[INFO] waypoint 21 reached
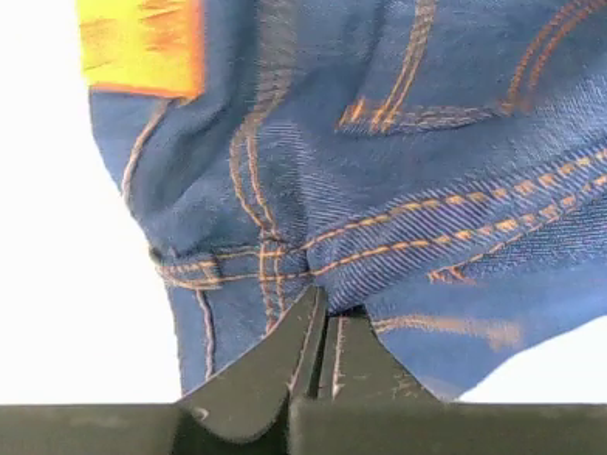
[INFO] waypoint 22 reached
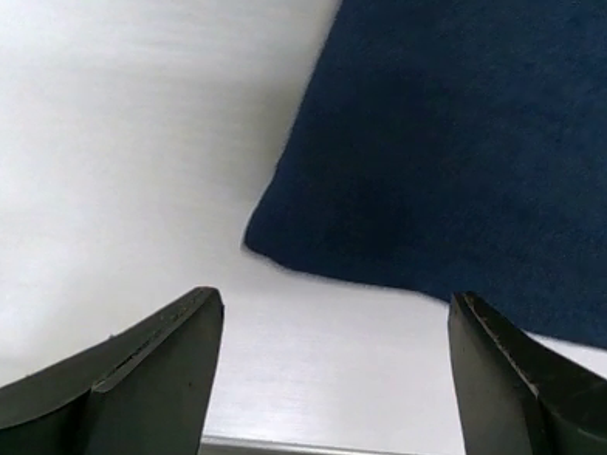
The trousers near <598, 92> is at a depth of 18.0 cm.
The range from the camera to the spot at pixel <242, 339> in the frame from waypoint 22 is 29.2 cm.
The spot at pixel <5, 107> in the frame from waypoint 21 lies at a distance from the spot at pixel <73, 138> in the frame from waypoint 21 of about 2.5 cm.
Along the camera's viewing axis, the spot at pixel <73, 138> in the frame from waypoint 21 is 23.4 cm out.
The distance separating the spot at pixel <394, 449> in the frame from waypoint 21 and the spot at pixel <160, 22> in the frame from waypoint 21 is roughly 17.8 cm.
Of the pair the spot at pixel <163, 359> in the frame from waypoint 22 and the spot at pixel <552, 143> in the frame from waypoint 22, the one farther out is the spot at pixel <552, 143> in the frame from waypoint 22.
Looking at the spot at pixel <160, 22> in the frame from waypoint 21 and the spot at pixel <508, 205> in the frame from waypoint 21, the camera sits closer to the spot at pixel <508, 205> in the frame from waypoint 21.
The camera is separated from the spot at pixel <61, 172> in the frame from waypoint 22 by 24.1 cm.
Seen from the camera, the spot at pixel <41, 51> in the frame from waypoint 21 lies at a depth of 21.7 cm.
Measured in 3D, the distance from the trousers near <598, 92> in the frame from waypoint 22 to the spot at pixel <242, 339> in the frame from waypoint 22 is 19.0 cm.
